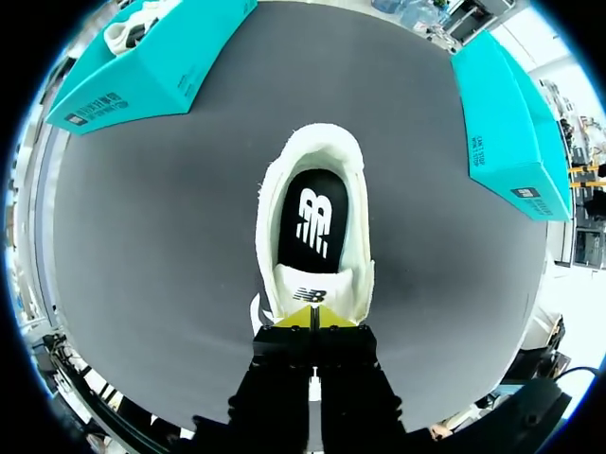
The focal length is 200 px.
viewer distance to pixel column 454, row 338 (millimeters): 262
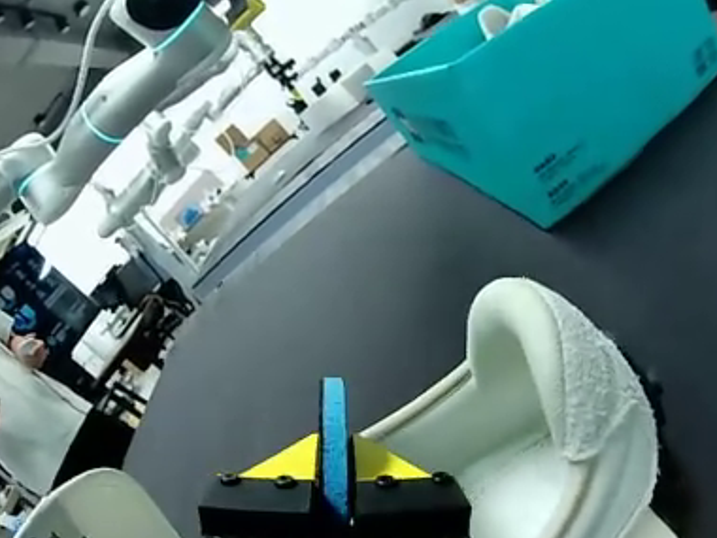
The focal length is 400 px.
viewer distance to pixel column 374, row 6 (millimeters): 3756
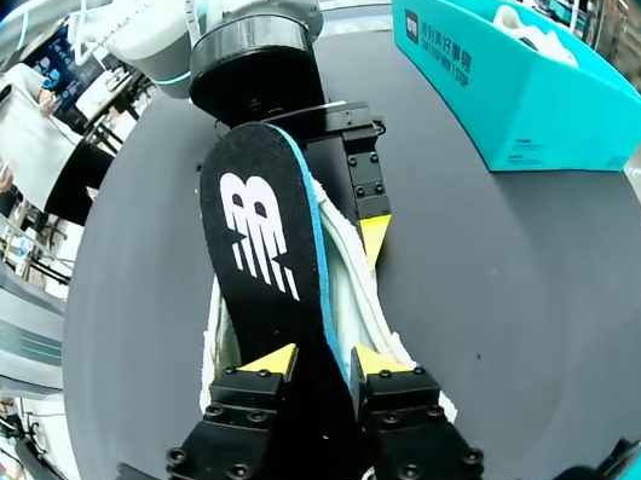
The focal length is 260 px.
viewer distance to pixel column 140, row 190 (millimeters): 325
